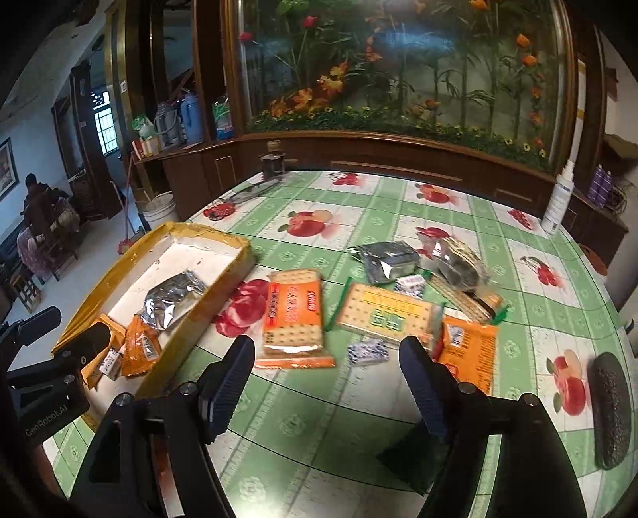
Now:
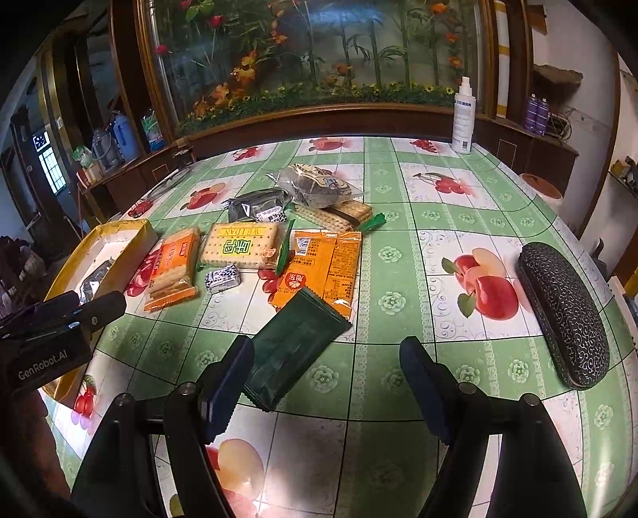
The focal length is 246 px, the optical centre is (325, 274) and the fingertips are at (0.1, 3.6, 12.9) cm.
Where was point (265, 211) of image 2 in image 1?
[406, 277]
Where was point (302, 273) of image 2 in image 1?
[455, 365]
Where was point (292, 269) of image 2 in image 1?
[446, 359]
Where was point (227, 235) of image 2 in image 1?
[374, 303]
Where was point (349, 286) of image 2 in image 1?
[489, 382]
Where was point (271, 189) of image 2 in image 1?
[399, 244]
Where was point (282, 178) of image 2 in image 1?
[438, 251]
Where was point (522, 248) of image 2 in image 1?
[596, 354]
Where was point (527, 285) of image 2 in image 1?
[593, 387]
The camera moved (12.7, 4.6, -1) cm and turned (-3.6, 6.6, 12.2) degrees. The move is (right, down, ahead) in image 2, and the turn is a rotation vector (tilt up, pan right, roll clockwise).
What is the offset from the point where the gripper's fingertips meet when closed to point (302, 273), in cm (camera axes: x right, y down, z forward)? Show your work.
In image 1: (455, 365)
Lens distortion: too large to triangulate
Depth by eye ≈ 21.1 cm
Right of the camera = (x - centre x) × depth / focal length = (302 - 325) × 21.1 / 246 = -2.0 cm
Down from the camera = (y - centre y) × depth / focal length = (273 - 274) × 21.1 / 246 = -0.1 cm
Offset = (right, down, depth) - fingertips = (-2.0, -0.1, 21.1) - (0.1, 3.6, 12.9) = (-2.1, -3.7, 8.2) cm
Between the fingers? no
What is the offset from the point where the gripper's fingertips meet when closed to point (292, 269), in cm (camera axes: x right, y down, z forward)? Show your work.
In image 1: (446, 359)
Lens distortion: too large to triangulate
Depth by eye ≈ 21.4 cm
Right of the camera = (x - centre x) × depth / focal length = (292 - 325) × 21.4 / 246 = -2.9 cm
Down from the camera = (y - centre y) × depth / focal length = (269 - 274) × 21.4 / 246 = -0.4 cm
Offset = (right, down, depth) - fingertips = (-2.9, -0.4, 21.4) - (0.1, 3.6, 12.9) = (-3.0, -4.0, 8.5) cm
Between the fingers? no
